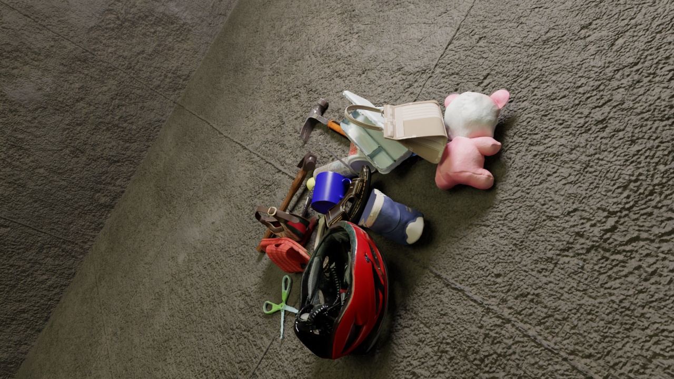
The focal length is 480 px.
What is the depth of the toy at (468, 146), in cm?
95.2
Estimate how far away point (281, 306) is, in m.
1.21
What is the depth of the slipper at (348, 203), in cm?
112.1
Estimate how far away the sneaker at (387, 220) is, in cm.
102.8
